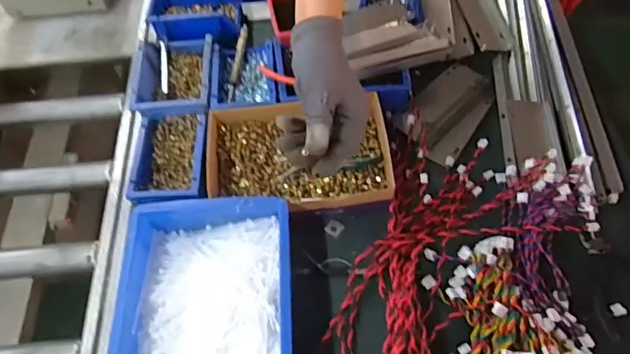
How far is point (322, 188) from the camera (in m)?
0.66
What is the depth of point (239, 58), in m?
0.77
